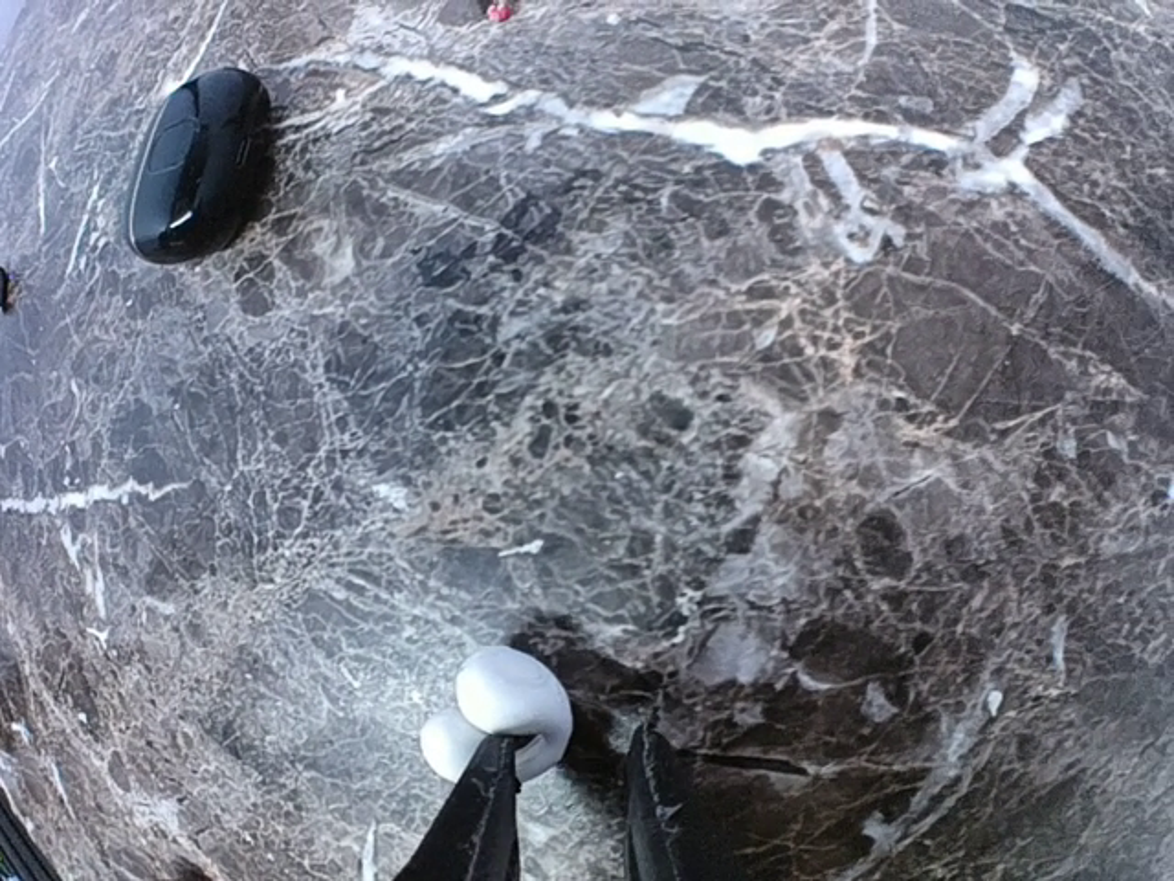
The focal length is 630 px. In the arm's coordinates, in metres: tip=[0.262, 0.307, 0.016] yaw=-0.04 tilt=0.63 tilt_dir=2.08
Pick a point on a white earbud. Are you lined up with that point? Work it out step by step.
White earbud: pixel (507, 692)
Going straight down, the gripper lands at: (572, 760)
Offset right in the image ~ -0.008 m
Offset up in the image ~ 0.014 m
Image right, in the arm's axes = (cos(yaw), sin(yaw)) = (cos(-0.04), sin(-0.04)) = (0.999, -0.040)
Image up, in the arm's axes = (-sin(yaw), cos(yaw)) = (0.040, 0.999)
Move = offset right * image right + offset up * image up = -0.008 * (0.999, -0.040) + 0.014 * (0.040, 0.999) = (-0.007, 0.014) m
Target = tip + move = (0.262, 0.307) + (-0.007, 0.014) = (0.255, 0.321) m
Distance to move = sqrt((-0.007)**2 + 0.014**2) = 0.016 m
Lined up (within 0.02 m)? 0.016 < 0.02, so yes
